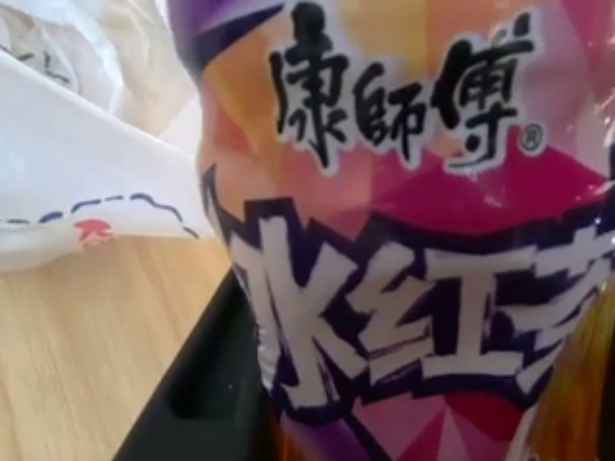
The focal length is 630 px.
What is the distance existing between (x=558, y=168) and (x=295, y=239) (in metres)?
0.028

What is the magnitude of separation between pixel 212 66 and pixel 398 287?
30 mm

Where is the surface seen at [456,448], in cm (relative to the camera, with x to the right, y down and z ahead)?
(1.9, 2.7, 7.5)

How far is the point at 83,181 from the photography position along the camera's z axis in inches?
7.93

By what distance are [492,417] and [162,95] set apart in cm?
27.6

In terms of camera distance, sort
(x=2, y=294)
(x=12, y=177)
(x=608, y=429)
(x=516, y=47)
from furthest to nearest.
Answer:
(x=2, y=294), (x=12, y=177), (x=608, y=429), (x=516, y=47)

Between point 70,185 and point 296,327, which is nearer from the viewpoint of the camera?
point 296,327

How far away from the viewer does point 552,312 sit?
0.222ft

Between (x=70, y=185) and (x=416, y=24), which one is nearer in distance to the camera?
(x=416, y=24)

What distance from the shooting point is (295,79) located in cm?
6.2

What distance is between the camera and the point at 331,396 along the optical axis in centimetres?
7.6

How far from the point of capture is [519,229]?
63 millimetres

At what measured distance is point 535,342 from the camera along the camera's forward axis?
0.069 meters

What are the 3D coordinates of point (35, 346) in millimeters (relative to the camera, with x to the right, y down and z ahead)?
(-90, 40, 222)

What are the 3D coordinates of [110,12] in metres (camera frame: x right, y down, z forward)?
(-0.103, -0.115, 0.352)

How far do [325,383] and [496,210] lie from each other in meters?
0.030

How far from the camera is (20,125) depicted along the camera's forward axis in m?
0.188

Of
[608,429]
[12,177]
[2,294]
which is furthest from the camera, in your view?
[2,294]

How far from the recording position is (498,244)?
0.207ft

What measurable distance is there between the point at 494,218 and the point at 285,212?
0.022m

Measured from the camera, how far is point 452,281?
65 mm

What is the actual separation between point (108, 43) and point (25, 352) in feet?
0.614

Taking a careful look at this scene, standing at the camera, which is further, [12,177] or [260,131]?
[12,177]
